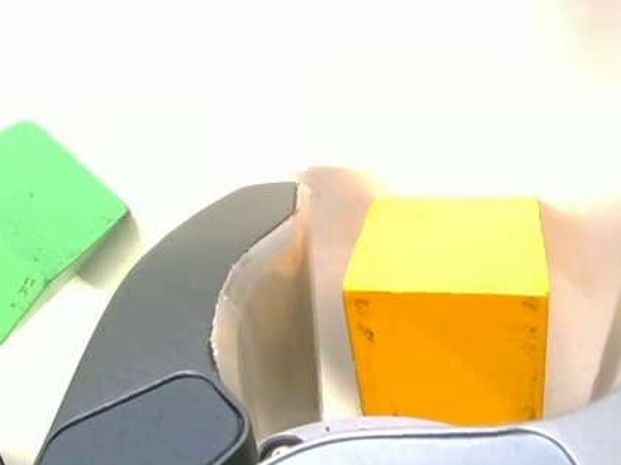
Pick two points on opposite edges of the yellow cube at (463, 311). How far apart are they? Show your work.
True span ≈ 3.9 cm
Edge pixels: (345, 311), (547, 311)
Span in the image = 547 − 345 = 202 px
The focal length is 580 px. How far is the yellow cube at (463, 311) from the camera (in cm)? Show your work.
Depth = focal length × true span / span in the image = 580 × 3.9 / 202 = 11.2 cm
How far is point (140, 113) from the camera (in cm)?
15.9
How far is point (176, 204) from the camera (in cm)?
17.1
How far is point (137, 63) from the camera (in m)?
0.152
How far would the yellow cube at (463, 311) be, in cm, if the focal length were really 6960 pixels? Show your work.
Depth = focal length × true span / span in the image = 6960 × 3.9 / 202 = 134.4 cm
